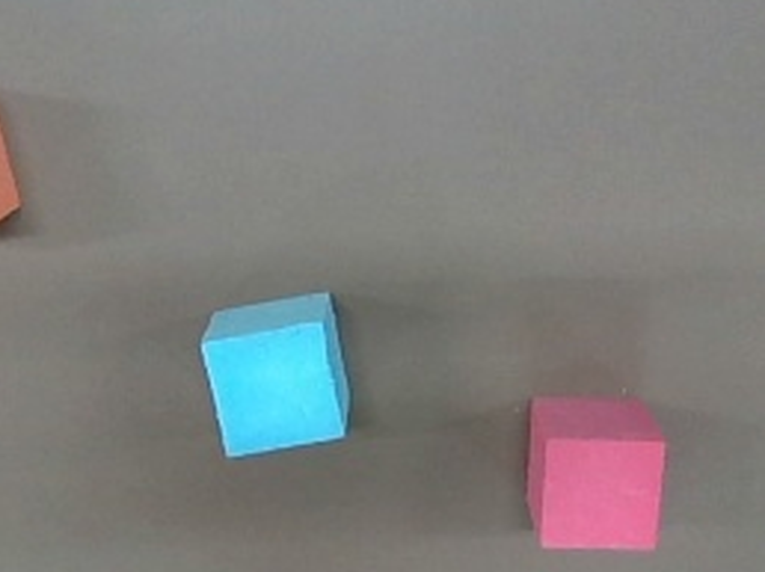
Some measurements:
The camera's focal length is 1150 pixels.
the red block near <597, 449> grip opening: 6.5 centimetres.
the blue block near <274, 360> depth (from camera): 54.5 centimetres.
the red block near <597, 449> distance from the blue block near <274, 360>: 16.2 centimetres.
the red block near <597, 449> camera range: 55.8 centimetres.
